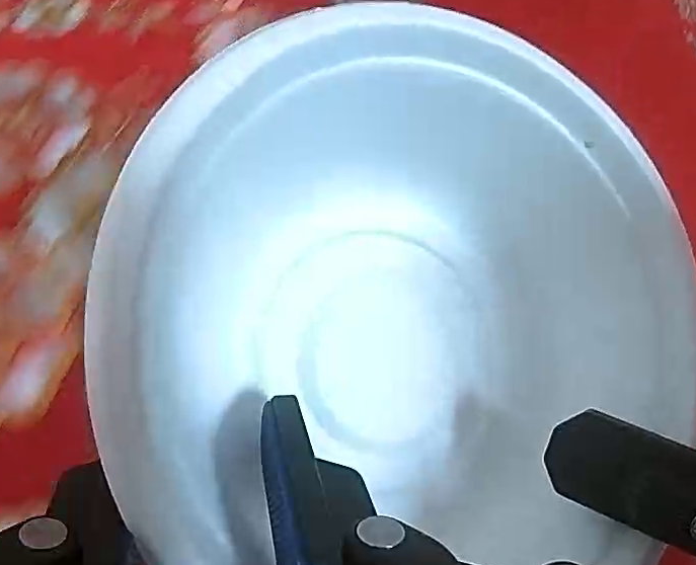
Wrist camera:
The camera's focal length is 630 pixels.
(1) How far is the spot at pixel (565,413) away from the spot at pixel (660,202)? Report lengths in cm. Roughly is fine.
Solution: 5
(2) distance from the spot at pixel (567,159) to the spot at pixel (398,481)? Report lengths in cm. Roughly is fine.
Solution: 8
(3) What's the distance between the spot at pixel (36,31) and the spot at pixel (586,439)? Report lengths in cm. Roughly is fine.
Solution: 22
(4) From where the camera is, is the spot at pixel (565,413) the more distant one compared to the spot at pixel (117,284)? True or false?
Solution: true
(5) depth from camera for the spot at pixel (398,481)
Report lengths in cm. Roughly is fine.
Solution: 14
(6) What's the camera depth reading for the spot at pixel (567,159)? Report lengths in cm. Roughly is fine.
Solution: 14
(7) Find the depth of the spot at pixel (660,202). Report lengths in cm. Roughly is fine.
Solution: 14
